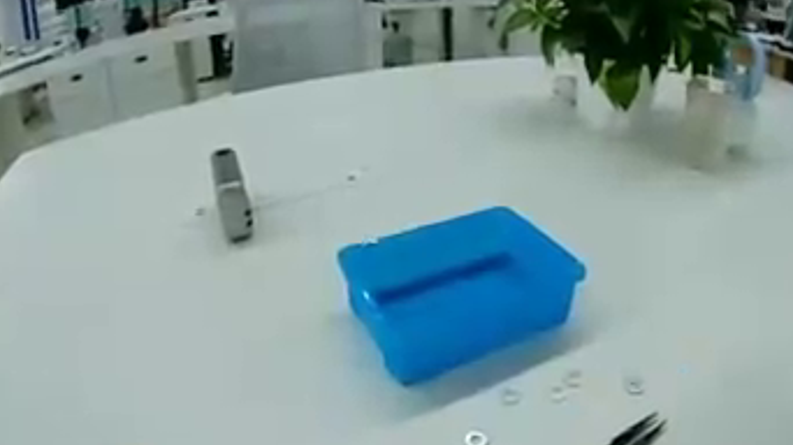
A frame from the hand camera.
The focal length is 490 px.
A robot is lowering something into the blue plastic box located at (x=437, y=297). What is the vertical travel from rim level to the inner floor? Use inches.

about 2 inches

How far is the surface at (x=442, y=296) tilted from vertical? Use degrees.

about 87°

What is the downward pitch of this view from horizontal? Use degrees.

about 31°

